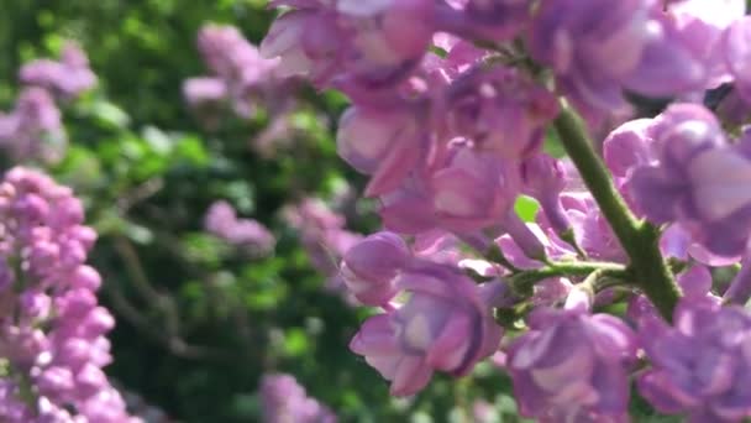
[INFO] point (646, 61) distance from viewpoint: 30.1 centimetres.
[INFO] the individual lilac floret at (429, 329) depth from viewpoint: 31.3 centimetres.
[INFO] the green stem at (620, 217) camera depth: 32.1 centimetres.
